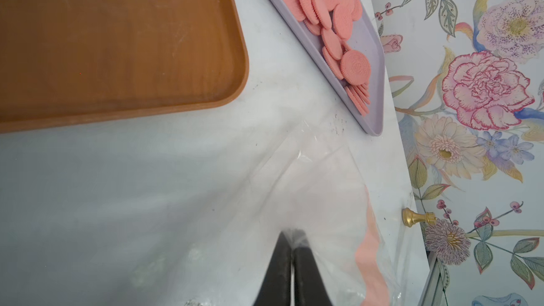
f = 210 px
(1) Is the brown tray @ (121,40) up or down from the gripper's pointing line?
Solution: Up
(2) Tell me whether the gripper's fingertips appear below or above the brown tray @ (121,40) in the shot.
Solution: Below
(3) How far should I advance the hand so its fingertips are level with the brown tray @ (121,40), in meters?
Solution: About 0.047 meters
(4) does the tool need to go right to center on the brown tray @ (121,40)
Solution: Nope
